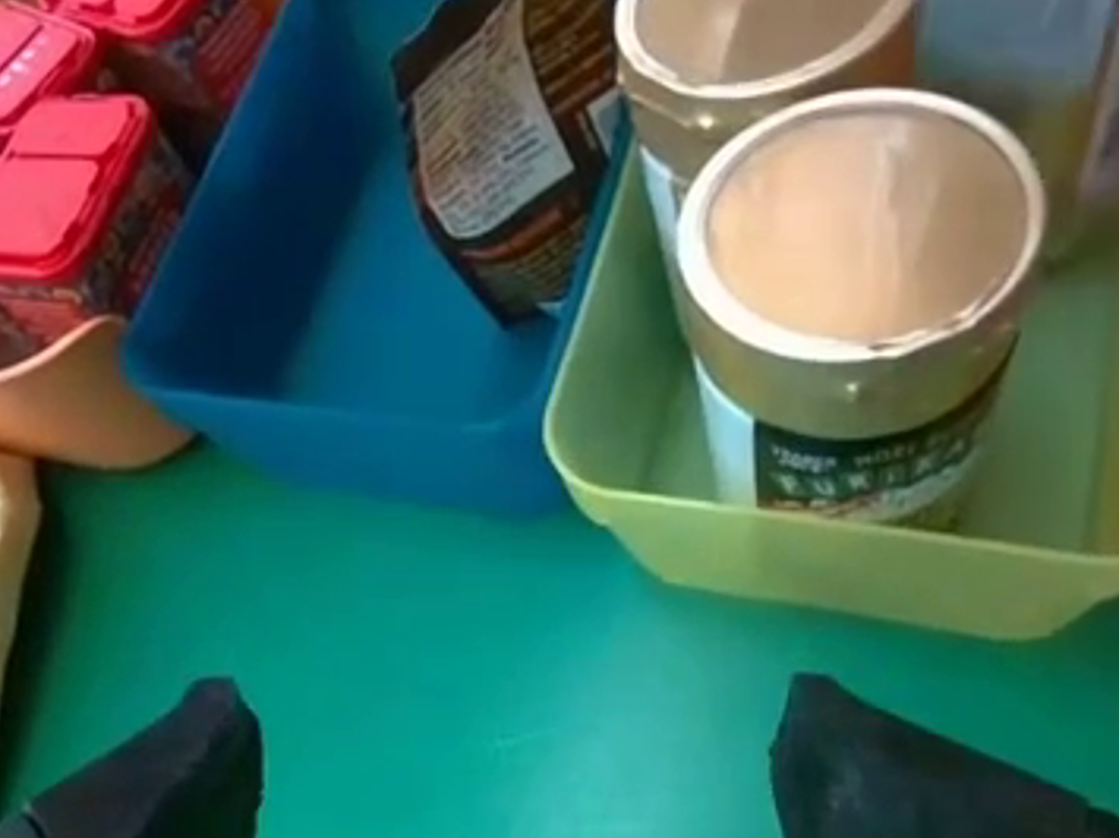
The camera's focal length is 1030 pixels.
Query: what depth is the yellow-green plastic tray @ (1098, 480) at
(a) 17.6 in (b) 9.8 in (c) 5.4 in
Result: (b) 9.8 in
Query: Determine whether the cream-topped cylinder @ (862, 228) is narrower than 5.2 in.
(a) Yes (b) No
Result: (a) Yes
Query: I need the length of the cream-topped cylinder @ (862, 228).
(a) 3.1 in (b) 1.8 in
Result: (a) 3.1 in
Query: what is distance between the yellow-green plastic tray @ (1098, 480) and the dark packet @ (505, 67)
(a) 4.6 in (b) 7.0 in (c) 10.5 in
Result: (b) 7.0 in
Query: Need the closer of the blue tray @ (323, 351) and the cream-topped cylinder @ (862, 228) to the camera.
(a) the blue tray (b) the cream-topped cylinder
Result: (b) the cream-topped cylinder
